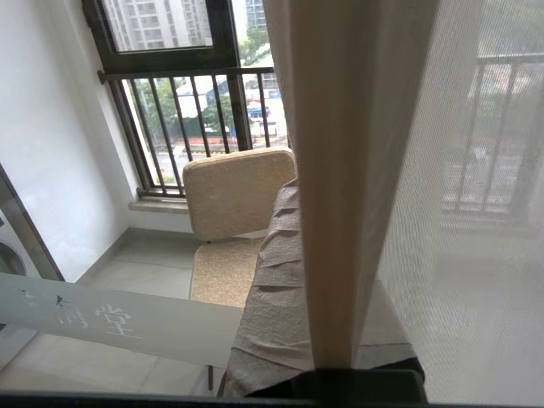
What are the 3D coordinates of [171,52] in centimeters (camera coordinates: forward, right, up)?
(189.2, -51.2, 77.4)

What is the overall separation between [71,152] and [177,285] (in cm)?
93.0

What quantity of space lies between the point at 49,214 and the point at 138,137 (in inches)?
25.59

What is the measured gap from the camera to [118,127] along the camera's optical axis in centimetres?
218.5

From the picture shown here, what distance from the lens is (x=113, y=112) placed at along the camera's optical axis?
2.14m

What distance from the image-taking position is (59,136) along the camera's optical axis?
1.94 m

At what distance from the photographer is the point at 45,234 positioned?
1.88 meters

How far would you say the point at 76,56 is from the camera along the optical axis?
1.93 metres

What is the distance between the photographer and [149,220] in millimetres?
2416

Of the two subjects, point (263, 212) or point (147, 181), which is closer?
point (263, 212)

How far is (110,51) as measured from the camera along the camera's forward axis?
6.482 feet

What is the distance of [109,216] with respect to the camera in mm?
2307

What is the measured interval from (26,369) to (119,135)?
1298mm

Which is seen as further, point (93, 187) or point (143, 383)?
point (93, 187)

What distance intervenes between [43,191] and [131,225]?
684 millimetres

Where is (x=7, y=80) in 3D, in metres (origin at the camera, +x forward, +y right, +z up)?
(1.666, -1.193, 0.557)

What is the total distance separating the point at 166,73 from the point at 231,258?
1050mm

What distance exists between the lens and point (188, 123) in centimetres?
208.0

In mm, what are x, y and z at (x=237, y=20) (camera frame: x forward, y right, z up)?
(1749, -165, 871)

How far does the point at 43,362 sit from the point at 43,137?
3.567ft
